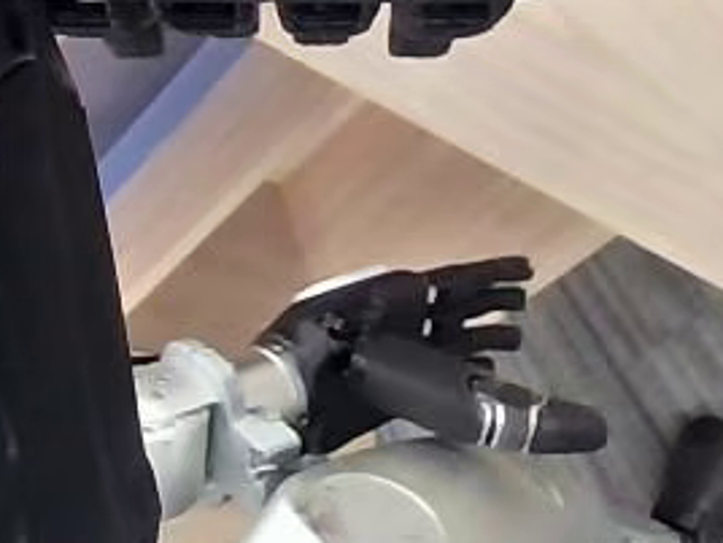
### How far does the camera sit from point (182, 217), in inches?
It's about 28.9 inches away.

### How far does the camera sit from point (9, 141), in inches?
It's about 2.3 inches away.

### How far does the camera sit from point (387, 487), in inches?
It's about 14.3 inches away.

